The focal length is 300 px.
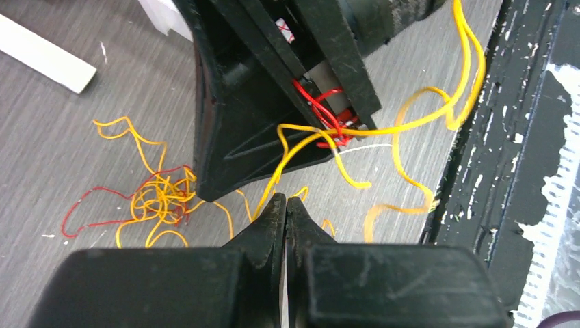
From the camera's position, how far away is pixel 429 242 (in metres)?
0.303

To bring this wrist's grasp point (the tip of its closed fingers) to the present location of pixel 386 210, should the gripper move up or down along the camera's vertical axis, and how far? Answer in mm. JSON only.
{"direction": "down", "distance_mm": 28}

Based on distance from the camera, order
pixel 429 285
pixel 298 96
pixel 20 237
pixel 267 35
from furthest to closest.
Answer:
pixel 20 237
pixel 298 96
pixel 267 35
pixel 429 285

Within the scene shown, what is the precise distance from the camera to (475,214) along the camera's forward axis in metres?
0.308

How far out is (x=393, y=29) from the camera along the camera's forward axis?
105 millimetres

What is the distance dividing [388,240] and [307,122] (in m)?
0.216

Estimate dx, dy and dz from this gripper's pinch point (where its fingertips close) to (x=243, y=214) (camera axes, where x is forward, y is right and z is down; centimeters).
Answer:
(14.1, -4.3, 3.0)

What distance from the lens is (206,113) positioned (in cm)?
12.3

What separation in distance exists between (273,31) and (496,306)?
0.076 m

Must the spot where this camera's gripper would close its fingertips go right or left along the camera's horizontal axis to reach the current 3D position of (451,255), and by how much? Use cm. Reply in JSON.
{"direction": "right", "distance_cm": 2.1}

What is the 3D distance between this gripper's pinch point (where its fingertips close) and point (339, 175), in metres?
0.163

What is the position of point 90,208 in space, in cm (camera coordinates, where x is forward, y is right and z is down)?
(28.0, -19.0, 4.0)

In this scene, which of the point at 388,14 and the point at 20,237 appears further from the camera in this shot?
the point at 20,237

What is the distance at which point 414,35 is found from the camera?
330 mm

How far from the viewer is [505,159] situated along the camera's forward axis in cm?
31.8

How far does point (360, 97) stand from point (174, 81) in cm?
24.8

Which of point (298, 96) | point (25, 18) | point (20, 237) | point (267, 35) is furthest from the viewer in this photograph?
point (25, 18)

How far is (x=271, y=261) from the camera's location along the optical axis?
70 millimetres

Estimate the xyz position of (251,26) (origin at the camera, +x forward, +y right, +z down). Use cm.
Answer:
(7.8, -1.0, -3.7)

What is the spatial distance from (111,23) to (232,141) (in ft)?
0.890

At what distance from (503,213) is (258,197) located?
0.258 metres

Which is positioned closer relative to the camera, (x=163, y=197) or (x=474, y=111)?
(x=163, y=197)

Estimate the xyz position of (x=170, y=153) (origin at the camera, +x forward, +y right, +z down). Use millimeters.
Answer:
(292, -118, -12)

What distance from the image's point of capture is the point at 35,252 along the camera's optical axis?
27.1cm

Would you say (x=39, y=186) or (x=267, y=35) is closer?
(x=267, y=35)

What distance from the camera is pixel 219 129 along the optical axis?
120 mm

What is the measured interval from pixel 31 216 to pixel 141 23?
218 mm
